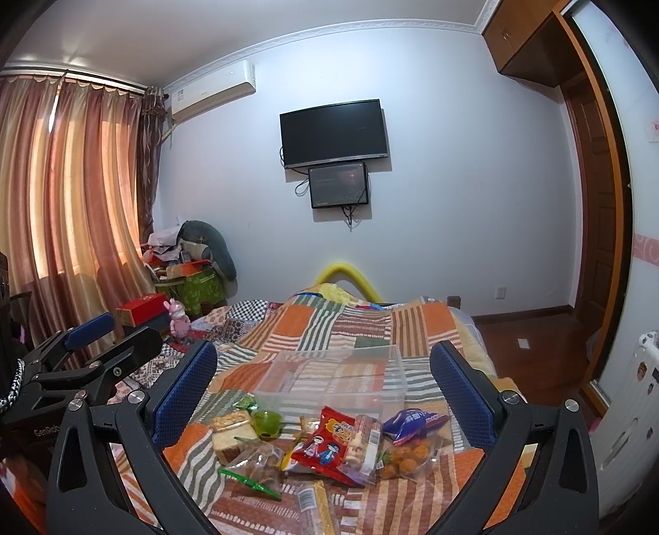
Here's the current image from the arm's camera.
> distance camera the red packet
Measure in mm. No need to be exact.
About 285 millimeters
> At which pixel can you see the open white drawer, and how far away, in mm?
Open white drawer not found
